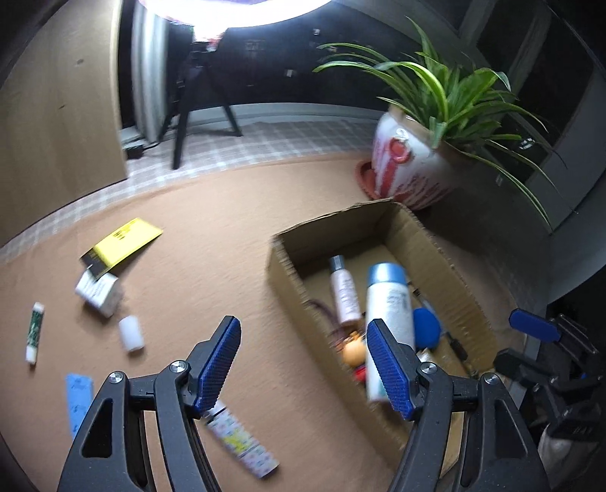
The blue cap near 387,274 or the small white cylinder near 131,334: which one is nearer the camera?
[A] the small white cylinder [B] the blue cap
A

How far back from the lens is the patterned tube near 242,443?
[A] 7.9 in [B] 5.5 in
B

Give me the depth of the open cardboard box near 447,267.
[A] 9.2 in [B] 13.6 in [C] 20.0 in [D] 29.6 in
A

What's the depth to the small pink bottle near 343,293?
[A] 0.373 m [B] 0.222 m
B

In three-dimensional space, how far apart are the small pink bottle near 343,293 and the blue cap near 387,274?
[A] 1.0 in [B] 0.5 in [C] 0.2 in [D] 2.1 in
D

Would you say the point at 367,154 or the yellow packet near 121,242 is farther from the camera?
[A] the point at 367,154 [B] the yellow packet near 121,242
A

